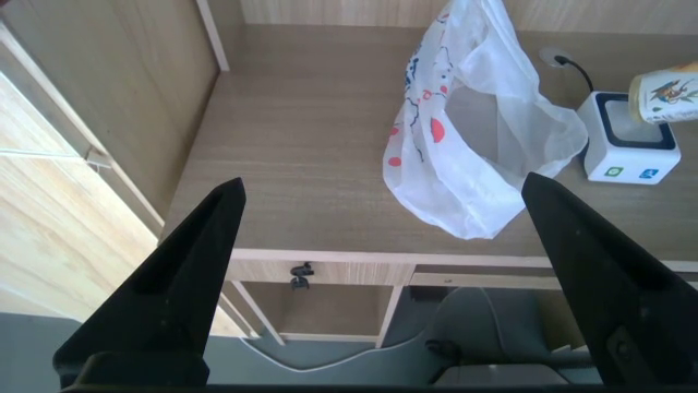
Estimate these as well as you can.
I'm wondering how far the spot at pixel (45, 34) is from the scanner at (629, 153).
A. 40.4 inches
B. 24.4 inches
Answer: B
How far is the scanner at (629, 153) from me, looking through this camera?
A. 12.1 inches
B. 17.5 inches
Answer: B
depth check: the spot at pixel (110, 187) vs the spot at pixel (45, 34), which is farther
A. the spot at pixel (45, 34)
B. the spot at pixel (110, 187)
Answer: B
What depth would a depth sensor at the camera report for the spot at pixel (489, 227)?
A. 8.2 inches
B. 15.6 inches
Answer: B
how far between the spot at pixel (483, 64) and the spot at pixel (96, 105)
A. 20.0 inches
B. 12.8 inches
Answer: A
